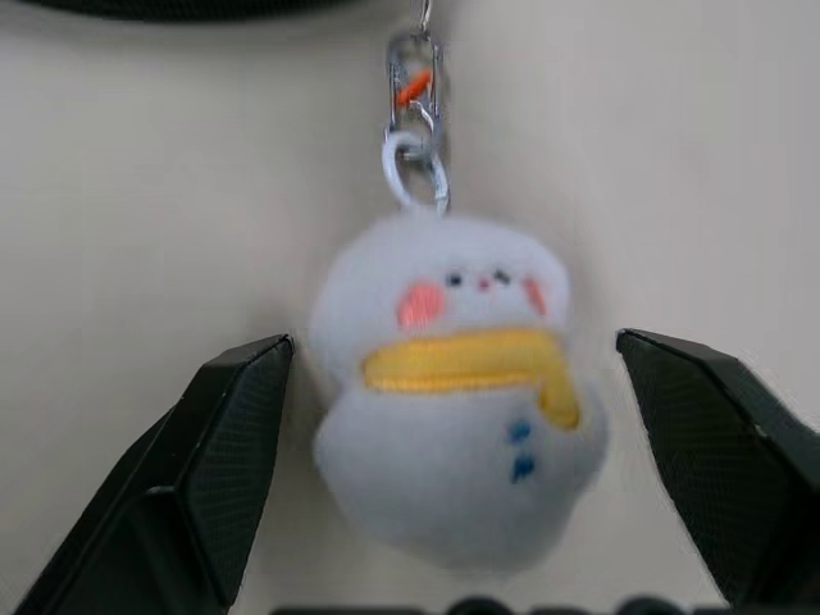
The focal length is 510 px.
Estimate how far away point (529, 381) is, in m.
0.088
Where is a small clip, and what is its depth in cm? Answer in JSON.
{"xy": [418, 85], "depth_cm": 11.7}
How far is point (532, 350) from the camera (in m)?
0.090
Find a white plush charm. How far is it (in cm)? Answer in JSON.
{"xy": [449, 423], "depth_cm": 8.0}
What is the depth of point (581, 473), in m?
0.091
